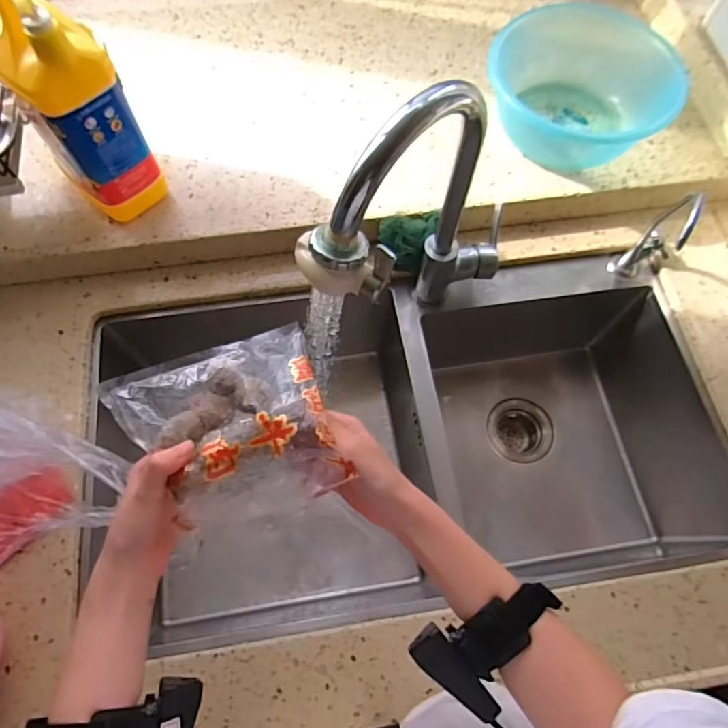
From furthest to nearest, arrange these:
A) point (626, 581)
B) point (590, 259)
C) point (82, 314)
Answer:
1. point (590, 259)
2. point (82, 314)
3. point (626, 581)

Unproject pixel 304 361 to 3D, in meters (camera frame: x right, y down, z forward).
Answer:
(-0.048, -0.002, 0.404)

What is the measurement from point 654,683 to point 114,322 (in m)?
0.77

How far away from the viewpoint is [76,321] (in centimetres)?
66.5

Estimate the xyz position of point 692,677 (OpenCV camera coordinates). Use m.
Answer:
(0.339, 0.324, 0.522)

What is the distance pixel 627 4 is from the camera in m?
0.88

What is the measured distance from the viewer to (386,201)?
680 millimetres

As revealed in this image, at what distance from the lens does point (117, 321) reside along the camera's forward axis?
0.69 meters

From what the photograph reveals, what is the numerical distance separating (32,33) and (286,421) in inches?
16.89

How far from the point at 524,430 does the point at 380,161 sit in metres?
0.66

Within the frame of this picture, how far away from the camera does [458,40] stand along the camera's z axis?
81.2 centimetres

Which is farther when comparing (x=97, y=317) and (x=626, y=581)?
(x=97, y=317)

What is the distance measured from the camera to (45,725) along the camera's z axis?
0.32 metres

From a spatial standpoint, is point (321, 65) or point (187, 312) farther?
point (321, 65)

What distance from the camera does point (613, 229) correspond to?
741mm

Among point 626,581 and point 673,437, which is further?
point 673,437

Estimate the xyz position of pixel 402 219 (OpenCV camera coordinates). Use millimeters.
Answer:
(50, -190, 660)

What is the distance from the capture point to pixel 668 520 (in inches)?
29.78

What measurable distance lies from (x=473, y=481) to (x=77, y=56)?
28.78 inches

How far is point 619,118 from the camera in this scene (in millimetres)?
740

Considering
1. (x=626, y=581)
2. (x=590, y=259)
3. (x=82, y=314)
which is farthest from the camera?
(x=590, y=259)

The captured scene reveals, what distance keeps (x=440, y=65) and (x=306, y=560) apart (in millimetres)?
801

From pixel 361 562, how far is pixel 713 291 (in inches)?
25.10
